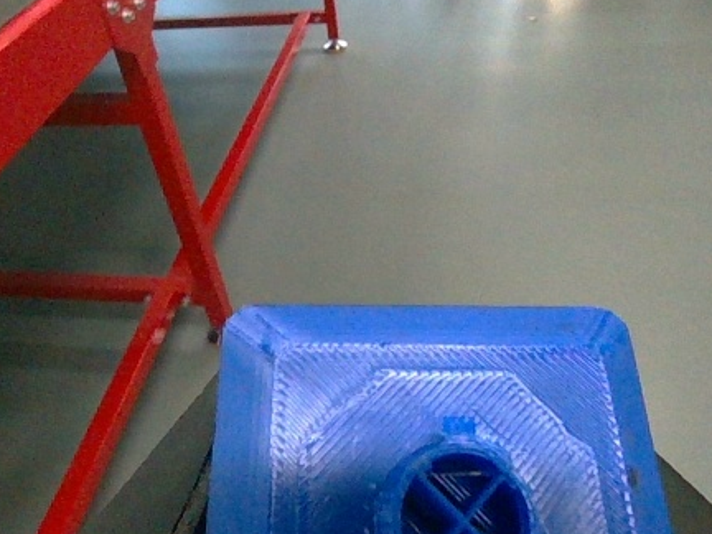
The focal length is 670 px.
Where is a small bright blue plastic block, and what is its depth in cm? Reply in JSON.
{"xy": [430, 457], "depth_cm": 6.4}
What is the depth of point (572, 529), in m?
0.067
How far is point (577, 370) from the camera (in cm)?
7.0
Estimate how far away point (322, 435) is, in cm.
6.6
